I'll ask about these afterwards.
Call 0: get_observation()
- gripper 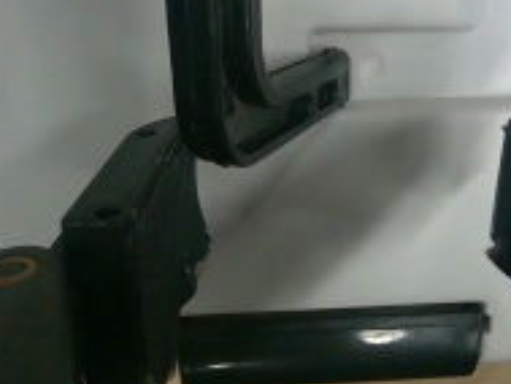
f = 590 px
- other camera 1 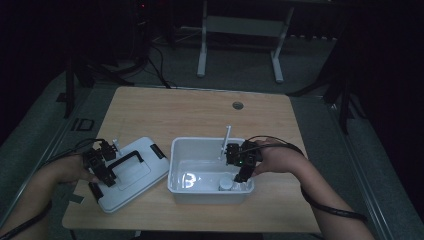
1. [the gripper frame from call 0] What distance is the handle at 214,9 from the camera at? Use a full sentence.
The image puts the handle at 214,9 at a depth of 5.9 centimetres.
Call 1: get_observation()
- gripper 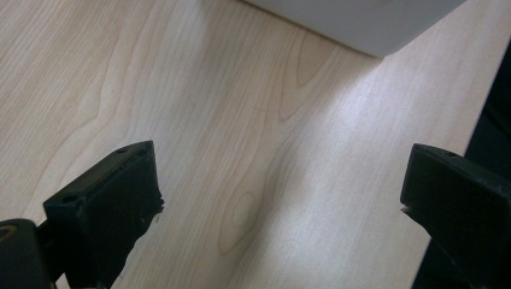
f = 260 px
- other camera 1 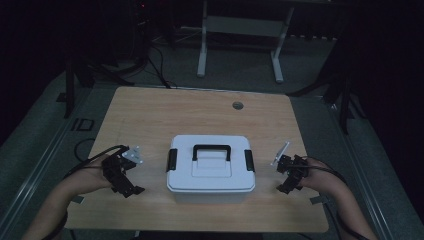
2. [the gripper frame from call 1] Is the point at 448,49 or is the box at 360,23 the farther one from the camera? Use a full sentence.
For the point at 448,49 versus the box at 360,23, the deeper object is the point at 448,49.
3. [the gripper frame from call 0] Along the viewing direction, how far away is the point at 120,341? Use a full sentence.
The estimated depth of the point at 120,341 from the camera is 7.4 centimetres.
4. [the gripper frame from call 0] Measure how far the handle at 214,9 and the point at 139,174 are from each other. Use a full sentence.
In the real scene, the handle at 214,9 and the point at 139,174 are separated by 2.9 centimetres, point to point.
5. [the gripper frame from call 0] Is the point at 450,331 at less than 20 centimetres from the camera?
Yep.
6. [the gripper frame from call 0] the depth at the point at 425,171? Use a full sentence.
Along the camera's viewing axis, the point at 425,171 is 12.5 centimetres out.
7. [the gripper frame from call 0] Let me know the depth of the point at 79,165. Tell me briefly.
The depth of the point at 79,165 is 12.4 centimetres.
